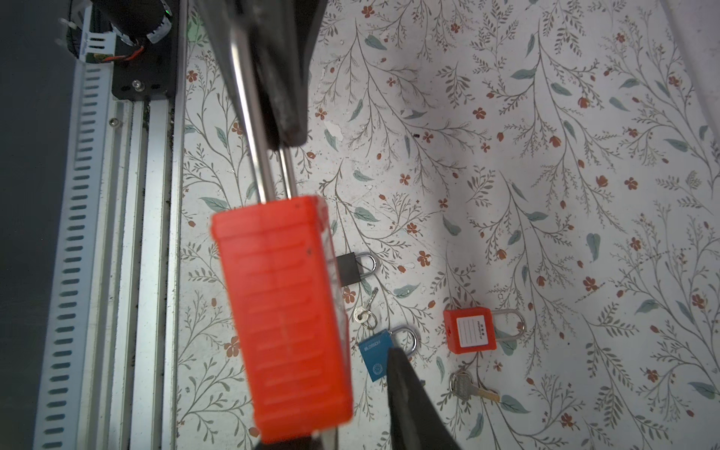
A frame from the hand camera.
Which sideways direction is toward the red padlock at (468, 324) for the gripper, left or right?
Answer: right
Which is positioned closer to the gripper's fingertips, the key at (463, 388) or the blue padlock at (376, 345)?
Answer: the blue padlock
